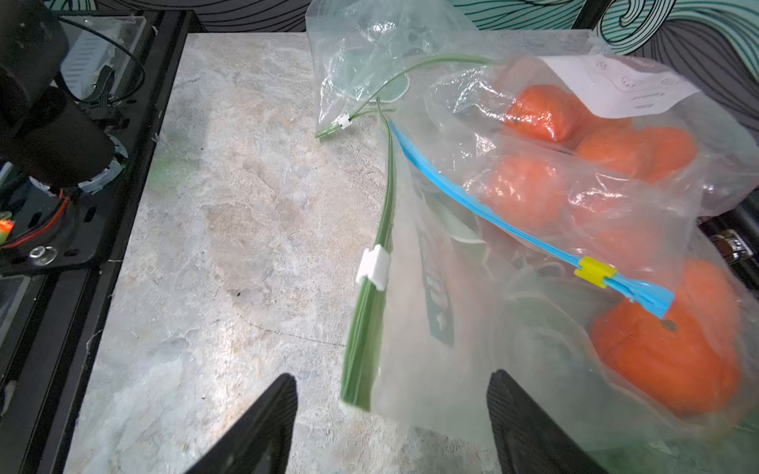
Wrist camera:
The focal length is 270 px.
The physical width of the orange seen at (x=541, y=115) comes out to 5.0 centimetres.
